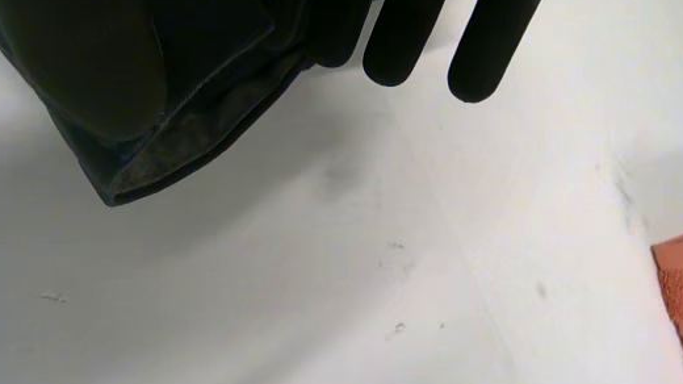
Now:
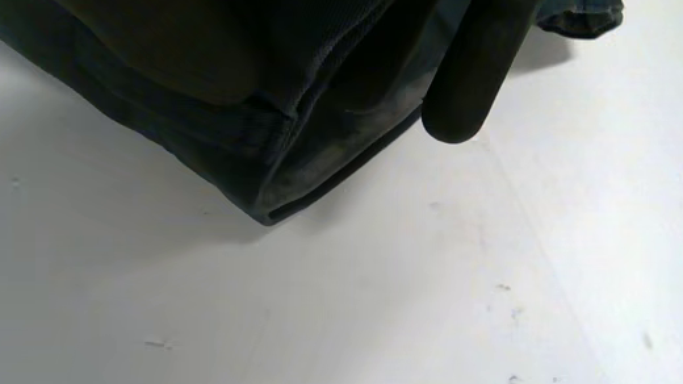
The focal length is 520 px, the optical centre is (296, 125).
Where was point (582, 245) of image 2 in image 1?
[482, 206]
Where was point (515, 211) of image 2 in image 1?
[415, 176]
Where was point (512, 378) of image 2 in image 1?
[399, 325]
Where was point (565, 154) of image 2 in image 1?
[473, 123]
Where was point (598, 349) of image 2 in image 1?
[489, 299]
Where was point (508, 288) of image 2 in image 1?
[402, 246]
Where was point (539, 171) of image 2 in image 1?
[443, 139]
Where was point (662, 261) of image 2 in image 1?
[565, 219]
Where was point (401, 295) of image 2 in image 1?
[291, 253]
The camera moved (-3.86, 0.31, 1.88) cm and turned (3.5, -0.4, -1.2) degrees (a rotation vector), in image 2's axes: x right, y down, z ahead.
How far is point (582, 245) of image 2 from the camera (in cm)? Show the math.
Match in image 1: (482, 206)
Lens distortion: small
With the camera's turn undone = (482, 206) rotated by (-3.5, 0.4, 1.2) degrees = (486, 243)
Shift in x = 486 - 582 = -96 px
Pixels from centre = 486 - 296 = 190 px
Depth = (focal length * move right - pixels from centre * move ahead) / shift = (520 * (-3.86) - 190 * 1.88) / (-96) = (-2007.2 - 357.2) / (-96) = -2364.4 / (-96) = 24.6 cm
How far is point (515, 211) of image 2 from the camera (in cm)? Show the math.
Match in image 1: (415, 176)
Lens distortion: small
With the camera's turn undone = (415, 176) rotated by (-3.5, 0.4, 1.2) degrees = (418, 211)
Shift in x = 418 - 515 = -97 px
Pixels from centre = 418 - 296 = 122 px
Depth = (focal length * move right - pixels from centre * move ahead) / shift = (520 * (-3.86) - 122 * 1.88) / (-97) = (-2007.2 - 229.36) / (-97) = -2236.56 / (-97) = 23.1 cm
